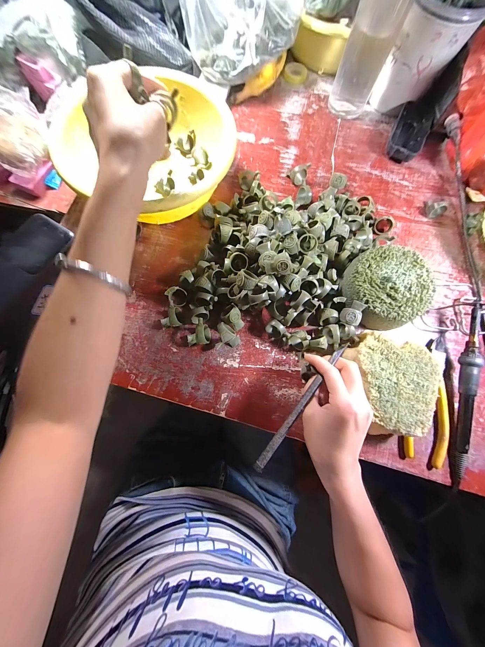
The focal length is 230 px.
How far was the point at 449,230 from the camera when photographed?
1.183 ft

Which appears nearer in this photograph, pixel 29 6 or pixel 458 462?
pixel 458 462

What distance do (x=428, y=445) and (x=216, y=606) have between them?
11.00 inches

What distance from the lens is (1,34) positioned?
1.118 ft

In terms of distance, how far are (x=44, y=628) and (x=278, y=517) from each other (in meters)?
0.323

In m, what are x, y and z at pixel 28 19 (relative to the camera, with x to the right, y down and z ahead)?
(-0.315, -0.447, 0.338)

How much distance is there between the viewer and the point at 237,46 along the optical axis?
1.168 feet

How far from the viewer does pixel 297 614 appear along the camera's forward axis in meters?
0.167

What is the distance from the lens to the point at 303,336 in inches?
11.14

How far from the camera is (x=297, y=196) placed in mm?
365

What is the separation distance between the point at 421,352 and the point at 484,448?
0.494ft

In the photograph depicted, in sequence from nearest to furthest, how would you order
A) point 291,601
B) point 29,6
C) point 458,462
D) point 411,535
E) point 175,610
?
point 175,610 < point 291,601 < point 458,462 < point 29,6 < point 411,535

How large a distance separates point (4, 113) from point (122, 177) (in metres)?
0.330

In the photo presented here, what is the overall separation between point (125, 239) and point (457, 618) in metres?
0.831

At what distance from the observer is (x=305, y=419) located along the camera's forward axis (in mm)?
240

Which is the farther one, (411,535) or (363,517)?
(411,535)

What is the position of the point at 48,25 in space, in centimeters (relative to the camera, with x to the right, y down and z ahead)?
(-27.6, -42.6, 32.7)

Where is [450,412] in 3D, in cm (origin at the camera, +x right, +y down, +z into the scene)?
(25.7, 11.0, 28.3)

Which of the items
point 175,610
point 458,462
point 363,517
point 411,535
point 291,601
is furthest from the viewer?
point 411,535

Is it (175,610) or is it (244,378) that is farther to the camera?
(244,378)

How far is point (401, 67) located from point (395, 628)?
721 mm

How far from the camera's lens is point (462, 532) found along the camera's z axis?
441mm

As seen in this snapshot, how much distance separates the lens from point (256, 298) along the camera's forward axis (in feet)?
0.890
